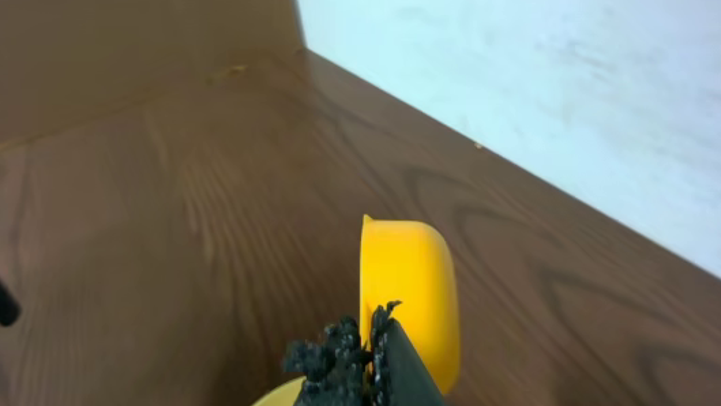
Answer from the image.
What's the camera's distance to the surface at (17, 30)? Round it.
68 centimeters.
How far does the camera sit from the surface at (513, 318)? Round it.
36 centimeters.
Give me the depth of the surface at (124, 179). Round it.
61 centimeters.
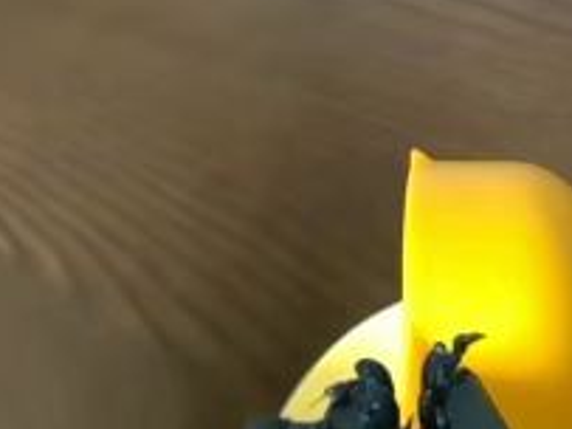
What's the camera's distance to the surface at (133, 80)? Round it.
54 centimeters.
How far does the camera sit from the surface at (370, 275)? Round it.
38 centimeters.
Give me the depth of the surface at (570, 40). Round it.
38 centimeters.
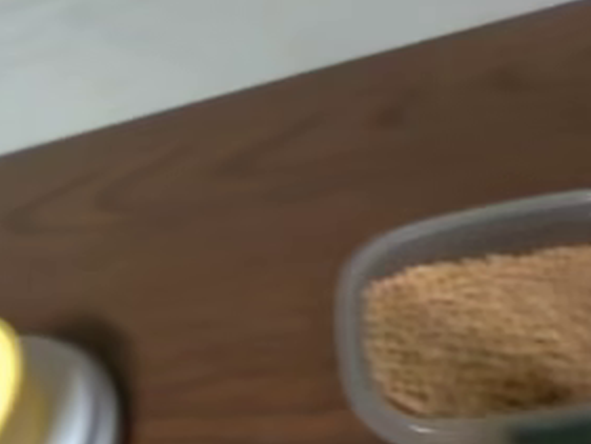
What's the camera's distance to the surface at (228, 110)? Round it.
60 centimeters.
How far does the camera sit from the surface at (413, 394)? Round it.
30 centimeters.
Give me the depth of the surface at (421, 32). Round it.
59 centimeters.
